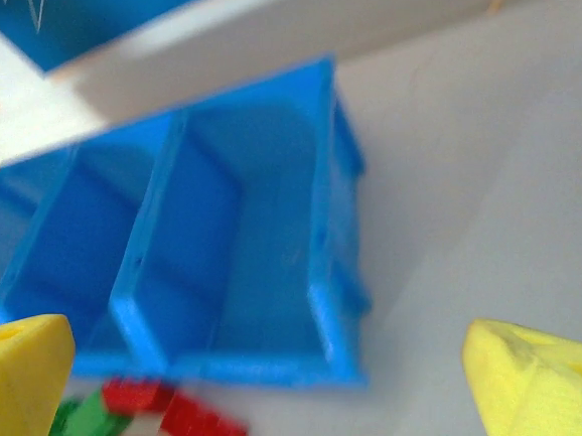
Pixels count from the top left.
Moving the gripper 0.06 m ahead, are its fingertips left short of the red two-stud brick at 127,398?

yep

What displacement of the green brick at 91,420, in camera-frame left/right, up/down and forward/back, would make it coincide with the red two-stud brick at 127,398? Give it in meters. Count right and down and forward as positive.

[0.032, -0.022, -0.005]

